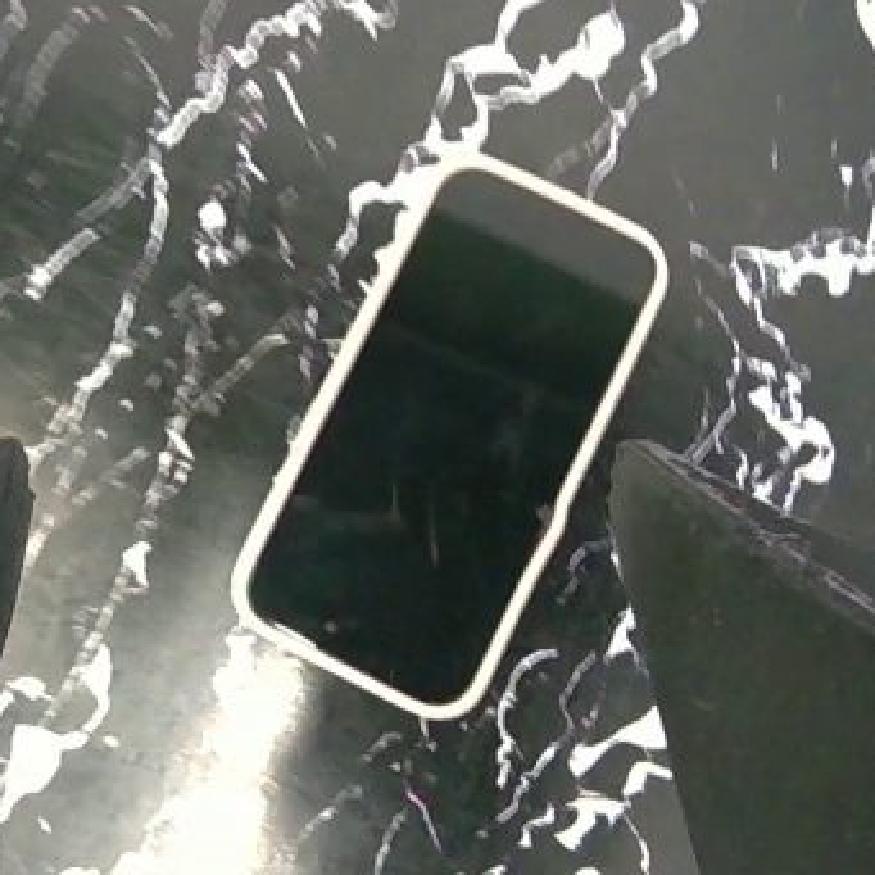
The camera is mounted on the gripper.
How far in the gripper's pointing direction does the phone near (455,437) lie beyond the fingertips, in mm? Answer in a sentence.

Measured along the approach axis, the fingertips are short of the phone near (455,437) by 80 mm.

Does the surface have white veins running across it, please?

Yes, it does.

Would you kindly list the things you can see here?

I can see a phone with a pale edge on a black and white marbled surface, with dark gripper fingers at the sides.

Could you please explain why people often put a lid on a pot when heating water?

A lid traps heat and steam, so the water boils faster and uses less energy.

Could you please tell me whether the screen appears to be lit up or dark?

The screen is dark.

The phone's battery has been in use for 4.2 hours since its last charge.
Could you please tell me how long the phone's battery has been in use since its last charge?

4.2 hours

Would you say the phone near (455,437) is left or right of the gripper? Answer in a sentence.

To center on the phone near (455,437), the arm must translate right.

